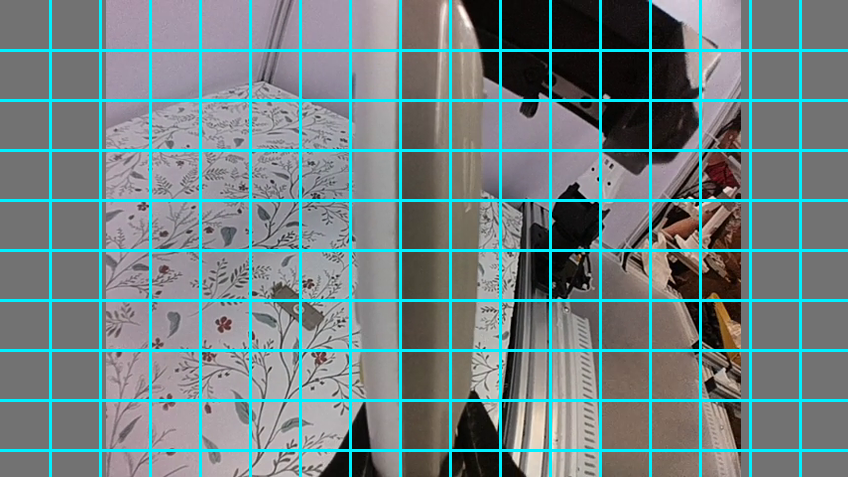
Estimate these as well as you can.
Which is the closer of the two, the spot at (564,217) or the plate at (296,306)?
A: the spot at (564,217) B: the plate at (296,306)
B

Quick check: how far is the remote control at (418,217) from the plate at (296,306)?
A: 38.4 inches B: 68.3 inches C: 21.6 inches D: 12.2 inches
D

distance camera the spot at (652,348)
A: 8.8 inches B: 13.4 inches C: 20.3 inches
C

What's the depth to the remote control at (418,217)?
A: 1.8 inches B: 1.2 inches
A

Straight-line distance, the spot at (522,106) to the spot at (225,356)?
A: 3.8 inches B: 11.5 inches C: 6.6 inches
B

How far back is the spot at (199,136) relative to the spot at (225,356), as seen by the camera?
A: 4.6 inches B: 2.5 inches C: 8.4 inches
C

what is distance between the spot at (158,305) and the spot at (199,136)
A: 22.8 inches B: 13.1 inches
B

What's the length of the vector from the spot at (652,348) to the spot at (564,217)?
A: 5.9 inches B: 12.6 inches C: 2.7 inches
B

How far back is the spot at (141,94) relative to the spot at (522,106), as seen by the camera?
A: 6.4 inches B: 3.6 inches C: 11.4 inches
C

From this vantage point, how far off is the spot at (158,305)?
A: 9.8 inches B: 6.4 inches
A

